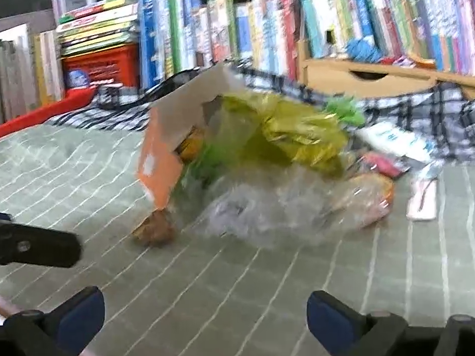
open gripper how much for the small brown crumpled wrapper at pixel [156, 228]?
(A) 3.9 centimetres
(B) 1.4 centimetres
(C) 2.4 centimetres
A
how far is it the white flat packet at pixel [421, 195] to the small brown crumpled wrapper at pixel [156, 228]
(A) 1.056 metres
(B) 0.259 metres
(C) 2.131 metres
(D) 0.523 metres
B
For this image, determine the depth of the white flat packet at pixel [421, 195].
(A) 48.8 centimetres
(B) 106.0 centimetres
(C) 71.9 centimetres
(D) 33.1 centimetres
D
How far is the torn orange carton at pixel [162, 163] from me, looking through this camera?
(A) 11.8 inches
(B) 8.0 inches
A
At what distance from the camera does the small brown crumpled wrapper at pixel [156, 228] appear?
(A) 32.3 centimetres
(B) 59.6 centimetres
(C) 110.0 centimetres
A
